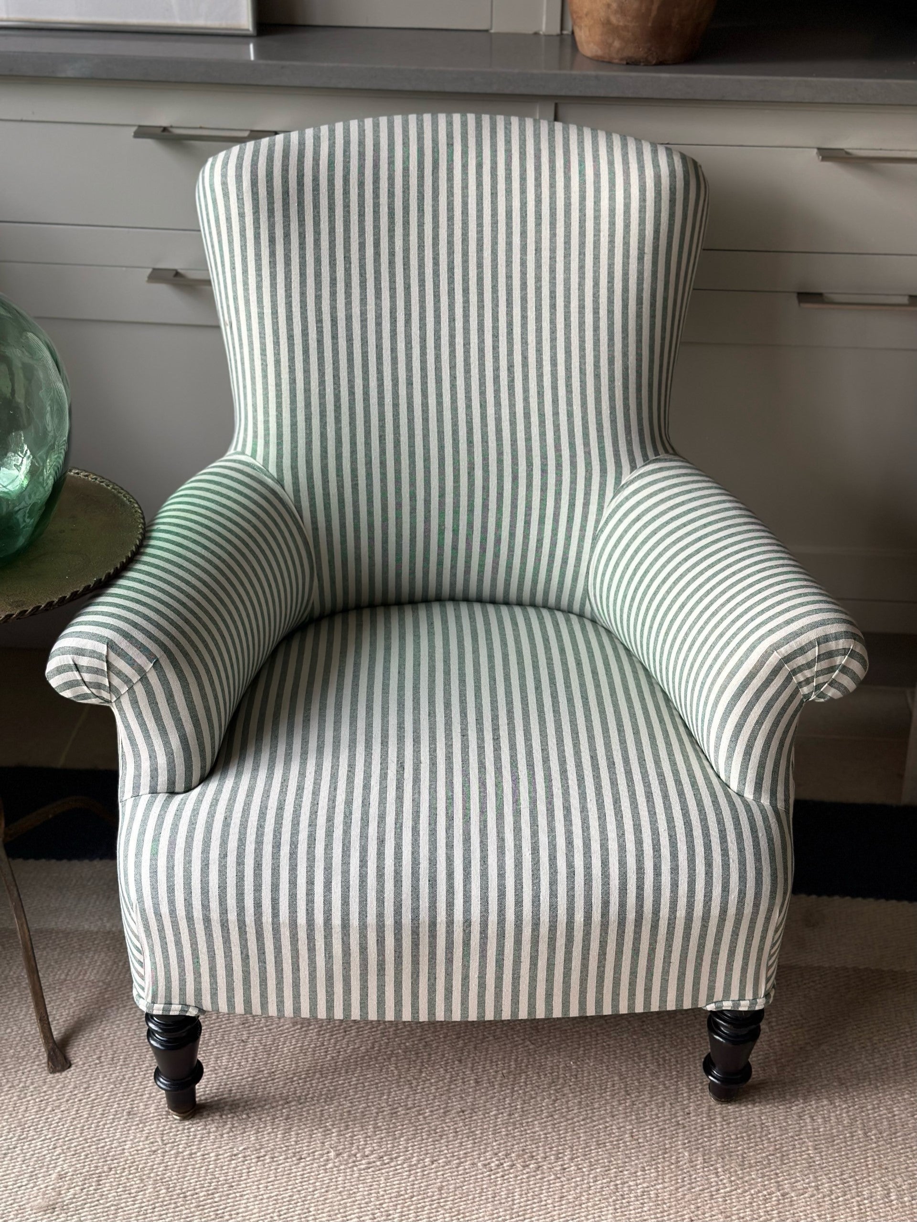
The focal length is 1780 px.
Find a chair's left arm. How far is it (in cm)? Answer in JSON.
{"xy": [719, 621], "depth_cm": 175.1}
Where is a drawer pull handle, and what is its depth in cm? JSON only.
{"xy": [199, 134], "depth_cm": 209.0}
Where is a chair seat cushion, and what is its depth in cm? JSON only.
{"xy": [453, 837], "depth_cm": 168.0}
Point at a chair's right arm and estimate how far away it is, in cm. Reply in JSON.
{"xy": [191, 622], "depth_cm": 172.4}
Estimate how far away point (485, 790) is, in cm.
171.4
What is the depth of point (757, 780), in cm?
171.4
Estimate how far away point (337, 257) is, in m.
1.935
